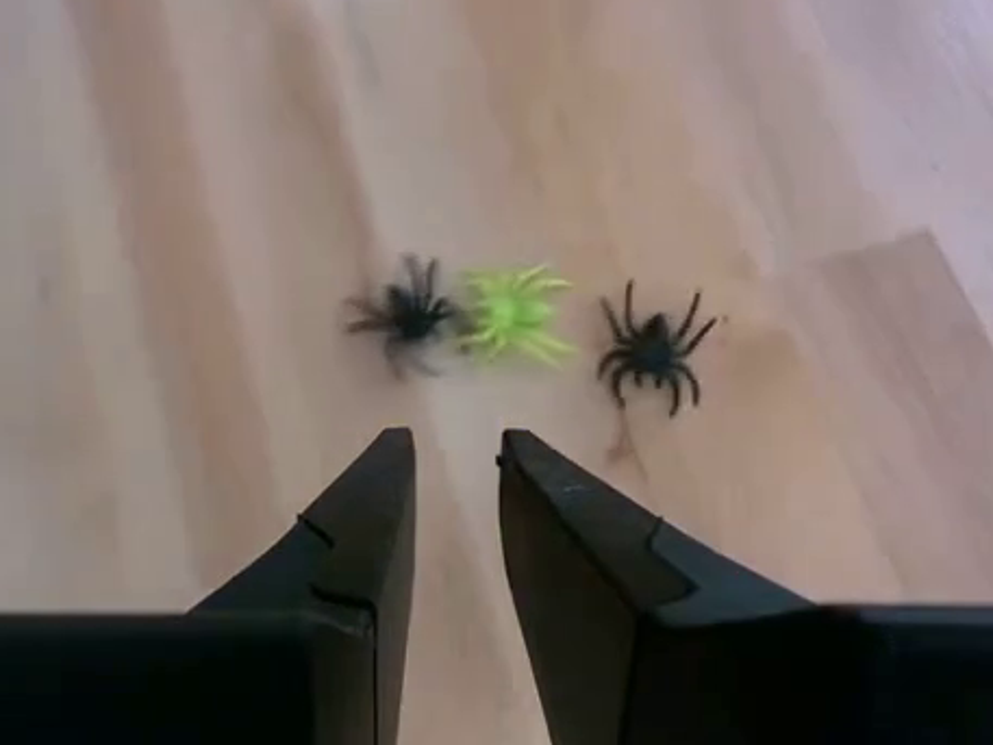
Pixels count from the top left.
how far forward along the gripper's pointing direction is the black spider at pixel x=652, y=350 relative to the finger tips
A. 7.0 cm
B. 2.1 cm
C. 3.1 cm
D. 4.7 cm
A
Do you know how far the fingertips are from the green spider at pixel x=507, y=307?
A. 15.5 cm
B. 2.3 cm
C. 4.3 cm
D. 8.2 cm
D
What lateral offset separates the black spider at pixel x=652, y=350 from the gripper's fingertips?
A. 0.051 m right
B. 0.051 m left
A
